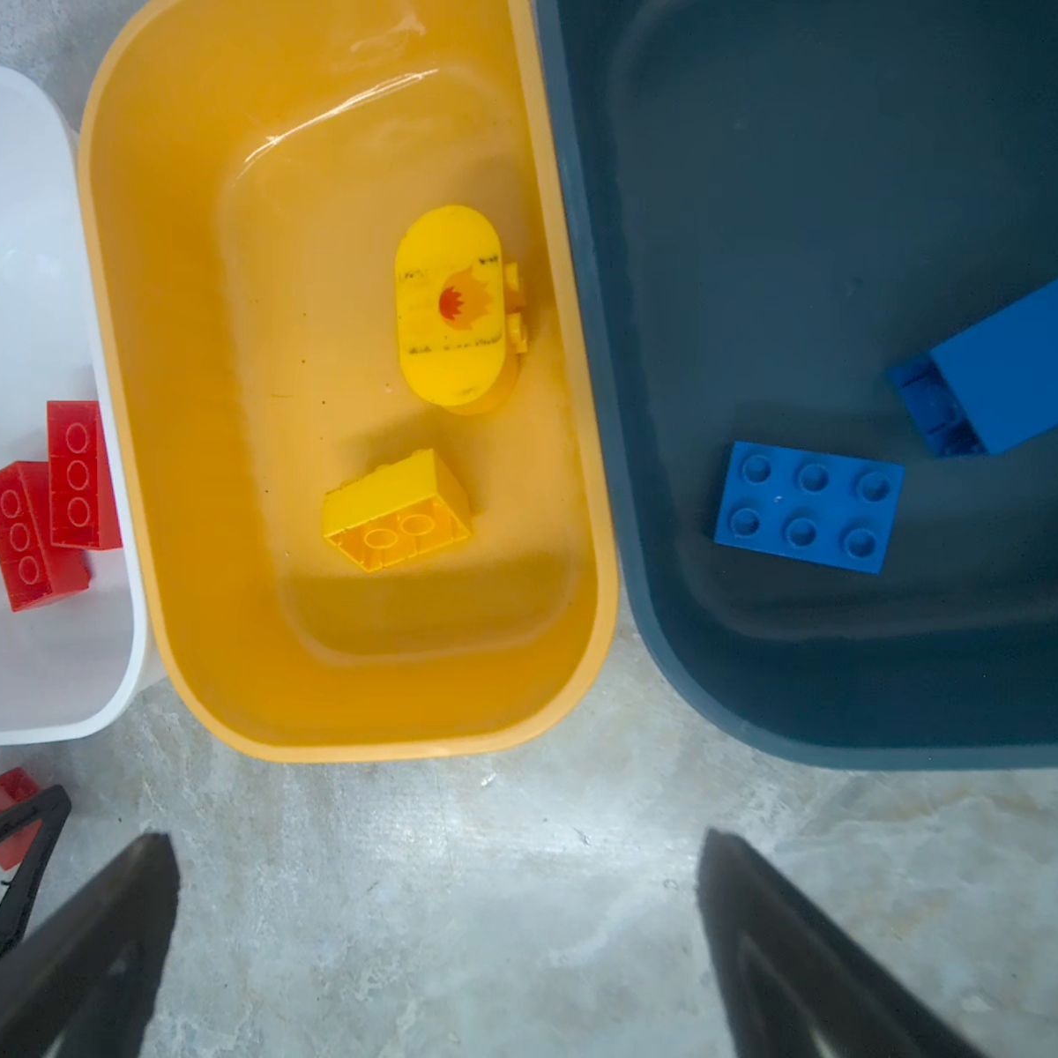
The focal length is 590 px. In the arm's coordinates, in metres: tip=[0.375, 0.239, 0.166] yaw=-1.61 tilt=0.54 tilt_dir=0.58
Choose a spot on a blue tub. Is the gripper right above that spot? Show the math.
Blue tub: at (827, 733)
Where the gripper would land: (530, 698)
Offset right in the picture ≈ 0.078 m
Offset up in the picture ≈ -0.002 m
Picture right, in the arm's axes = (cos(yaw), sin(yaw)) = (cos(-1.61), sin(-1.61)) = (-0.039, -0.999)
Picture up, in the arm's axes = (-sin(yaw), cos(yaw)) = (0.999, -0.039)
Move = offset right × picture right + offset up × picture up = 0.078 × (-0.039, -0.999) + (-0.002) × (0.999, -0.039) = (-0.005, -0.078) m
New position = tip + move = (0.375, 0.239) + (-0.005, -0.078) = (0.370, 0.161) m
Length of the move = √((-0.005)² + (-0.078)²) = 0.078 m
Lined up (within 0.02 m)? 0.078 ≥ 0.02, so no
